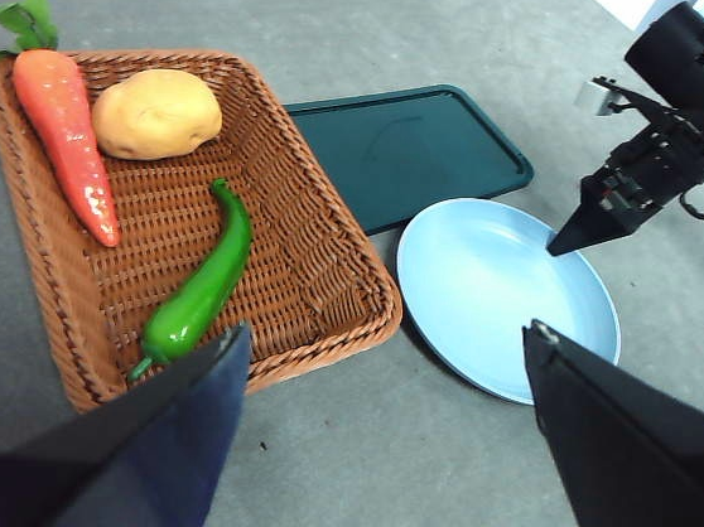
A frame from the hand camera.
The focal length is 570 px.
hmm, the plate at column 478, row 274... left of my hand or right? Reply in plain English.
From what I can see, right.
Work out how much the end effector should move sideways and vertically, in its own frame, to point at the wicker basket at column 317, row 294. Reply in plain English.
It's 5.3cm left and 12.1cm down.
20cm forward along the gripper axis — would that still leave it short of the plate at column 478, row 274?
Yep
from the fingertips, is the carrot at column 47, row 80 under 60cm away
Yep
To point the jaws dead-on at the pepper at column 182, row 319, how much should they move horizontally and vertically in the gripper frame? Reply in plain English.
Move 12.3cm left and 9.9cm down.
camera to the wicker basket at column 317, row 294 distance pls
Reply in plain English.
That's 41.3cm.
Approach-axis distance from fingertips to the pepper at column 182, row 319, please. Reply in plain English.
Estimated 19.2cm.
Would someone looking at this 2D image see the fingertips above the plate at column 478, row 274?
Nope.
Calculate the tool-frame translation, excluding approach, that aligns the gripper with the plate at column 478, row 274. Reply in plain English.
Go 7.8cm right and 14.6cm down.
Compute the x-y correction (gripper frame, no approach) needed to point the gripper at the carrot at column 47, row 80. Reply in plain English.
Move 22.7cm left and 2.8cm up.
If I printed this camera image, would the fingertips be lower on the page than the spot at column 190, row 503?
Nope.
